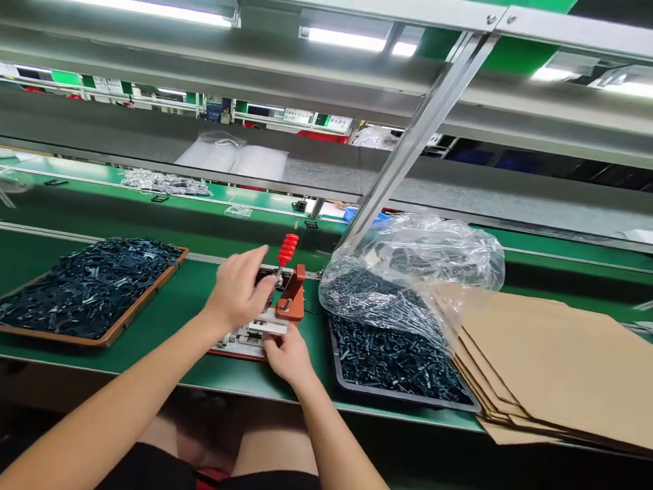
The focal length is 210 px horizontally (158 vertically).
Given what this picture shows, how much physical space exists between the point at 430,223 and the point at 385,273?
20.9cm

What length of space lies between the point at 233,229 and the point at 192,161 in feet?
2.51

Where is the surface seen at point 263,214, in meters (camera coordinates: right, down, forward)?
(-0.378, -0.245, 1.231)

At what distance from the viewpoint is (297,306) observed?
40.8 cm

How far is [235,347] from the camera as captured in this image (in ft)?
1.32

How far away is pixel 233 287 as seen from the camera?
268 millimetres

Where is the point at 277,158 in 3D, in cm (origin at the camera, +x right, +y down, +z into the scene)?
(-13.7, -31.7, 57.2)

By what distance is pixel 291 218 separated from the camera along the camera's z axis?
4.763 feet

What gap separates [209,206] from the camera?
1036 mm

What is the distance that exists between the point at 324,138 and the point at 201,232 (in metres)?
0.90

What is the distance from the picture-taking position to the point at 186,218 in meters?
0.97

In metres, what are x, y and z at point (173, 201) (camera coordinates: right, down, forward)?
(-0.801, -0.310, 0.959)

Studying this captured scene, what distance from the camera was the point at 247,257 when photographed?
29.5 centimetres

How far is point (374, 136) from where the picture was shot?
970 mm

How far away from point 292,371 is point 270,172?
0.57 metres

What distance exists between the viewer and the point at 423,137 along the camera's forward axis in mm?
461
